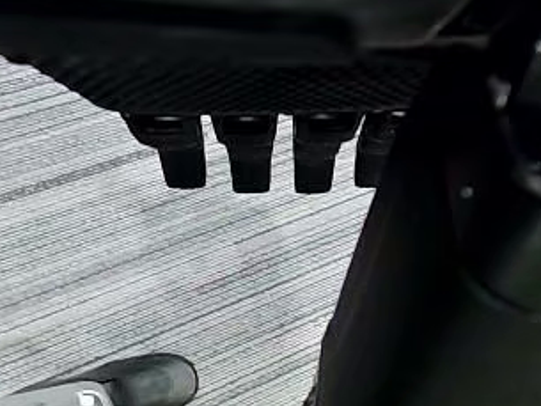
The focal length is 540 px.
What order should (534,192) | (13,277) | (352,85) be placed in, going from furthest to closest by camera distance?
(13,277) → (352,85) → (534,192)

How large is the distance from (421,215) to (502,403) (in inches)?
0.80

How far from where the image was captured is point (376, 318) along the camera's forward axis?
5.8cm

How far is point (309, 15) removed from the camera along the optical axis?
0.052m

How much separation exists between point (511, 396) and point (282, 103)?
2.06 inches

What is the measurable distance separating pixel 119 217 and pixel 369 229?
571 millimetres

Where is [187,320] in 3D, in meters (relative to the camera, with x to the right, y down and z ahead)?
(-0.095, 0.133, 0.601)

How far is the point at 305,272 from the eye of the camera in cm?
64.6

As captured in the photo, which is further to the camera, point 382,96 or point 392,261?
point 382,96

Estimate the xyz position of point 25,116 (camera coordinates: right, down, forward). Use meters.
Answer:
(-0.265, -0.092, 0.602)

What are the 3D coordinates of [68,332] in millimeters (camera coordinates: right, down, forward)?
(-216, 139, 568)

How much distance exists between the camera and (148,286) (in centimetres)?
59.8

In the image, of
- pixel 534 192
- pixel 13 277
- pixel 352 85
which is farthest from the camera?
pixel 13 277

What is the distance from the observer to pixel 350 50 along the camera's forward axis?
0.185 ft

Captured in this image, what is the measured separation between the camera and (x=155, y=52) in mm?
63

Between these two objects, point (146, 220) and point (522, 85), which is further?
point (146, 220)

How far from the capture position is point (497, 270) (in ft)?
0.149

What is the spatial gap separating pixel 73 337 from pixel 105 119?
244 mm

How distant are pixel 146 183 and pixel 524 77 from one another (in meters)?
0.592

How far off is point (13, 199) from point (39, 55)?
0.571 meters

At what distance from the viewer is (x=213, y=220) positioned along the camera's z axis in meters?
0.631

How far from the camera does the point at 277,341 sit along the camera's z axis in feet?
2.037

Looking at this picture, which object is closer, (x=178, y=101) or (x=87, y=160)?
(x=178, y=101)
